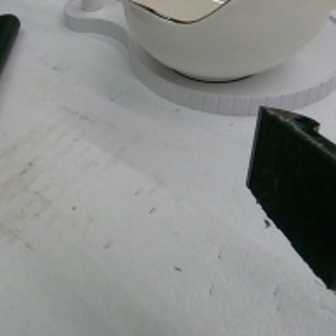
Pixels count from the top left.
Q: Range to pixel [125, 274] in m? Return JSON.
A: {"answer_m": 0.185}
Q: How far away from the viewer does the bowl at pixel [233, 11] sit in m? Return JSON.
A: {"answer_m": 0.203}
Q: What's nearer the camera in this picture, pixel [44, 231] or pixel [193, 52]? Return JSON.
A: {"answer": "pixel [44, 231]"}
Q: Estimate depth: pixel [111, 297]. Measure in m. Return JSON.
A: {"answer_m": 0.177}
Q: Need to know the nearer one: pixel [286, 314] or pixel [186, 35]. Return JSON.
A: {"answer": "pixel [286, 314]"}
Q: From the camera, how far is pixel [40, 288] in m? Return JSON.
A: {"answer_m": 0.177}
